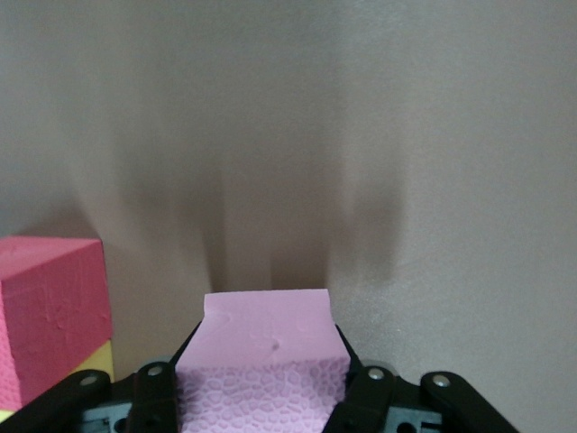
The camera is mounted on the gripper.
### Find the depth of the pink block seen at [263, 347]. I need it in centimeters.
12.3 centimeters.

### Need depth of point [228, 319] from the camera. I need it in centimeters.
14.1 centimeters.

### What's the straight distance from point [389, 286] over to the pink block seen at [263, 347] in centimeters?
8.2 centimeters.

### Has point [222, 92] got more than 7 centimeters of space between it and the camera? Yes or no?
Yes.

